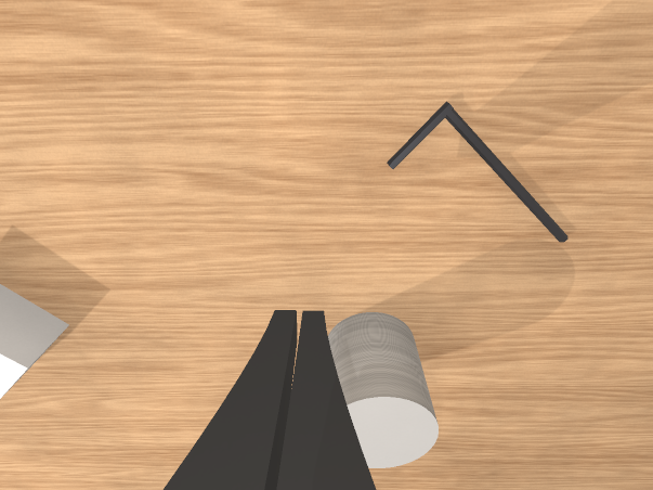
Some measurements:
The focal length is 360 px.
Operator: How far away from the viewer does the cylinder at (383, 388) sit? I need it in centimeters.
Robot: About 13.9 cm from the camera.
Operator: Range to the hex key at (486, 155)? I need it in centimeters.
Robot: Roughly 13.7 cm from the viewpoint.
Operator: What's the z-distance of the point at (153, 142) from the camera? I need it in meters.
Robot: It's 0.141 m away.
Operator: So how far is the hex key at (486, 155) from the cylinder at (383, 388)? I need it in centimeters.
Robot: The distance is about 9.9 cm.
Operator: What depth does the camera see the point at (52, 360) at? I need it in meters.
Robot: Approximately 0.199 m.
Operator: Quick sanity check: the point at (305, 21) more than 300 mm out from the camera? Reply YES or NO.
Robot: NO
